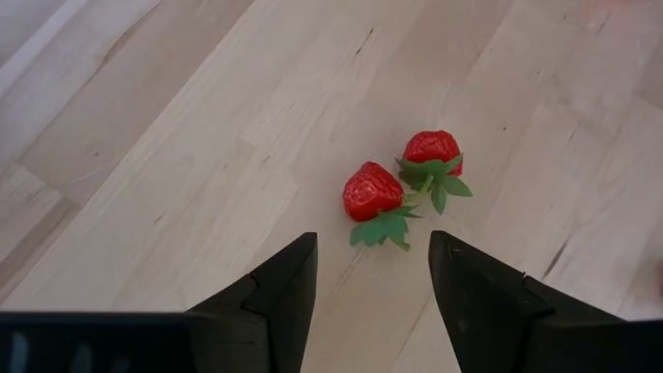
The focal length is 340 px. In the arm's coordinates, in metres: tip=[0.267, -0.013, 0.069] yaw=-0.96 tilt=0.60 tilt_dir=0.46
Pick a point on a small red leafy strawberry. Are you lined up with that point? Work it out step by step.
Small red leafy strawberry: at (376, 208)
Where the gripper would land if lowered vertically: (339, 258)
Offset right in the image ≈ 0.016 m
Offset up in the image ≈ 0.023 m
Image right, in the arm's axes = (cos(yaw), sin(yaw)) = (cos(-0.96), sin(-0.96)) = (0.574, -0.819)
Image up, in the arm's axes = (-sin(yaw), cos(yaw)) = (0.819, 0.574)
Move = offset right × image right + offset up × image up = 0.016 × (0.574, -0.819) + 0.023 × (0.819, 0.574) = (0.028, 0.000) m
Goal = tip + move = (0.267, -0.013) + (0.028, 0.000) = (0.295, -0.013) m
Distance to move = √(0.028² + 0.000²) = 0.028 m
Lined up (within 0.02 m)? 0.028 ≥ 0.02, so no
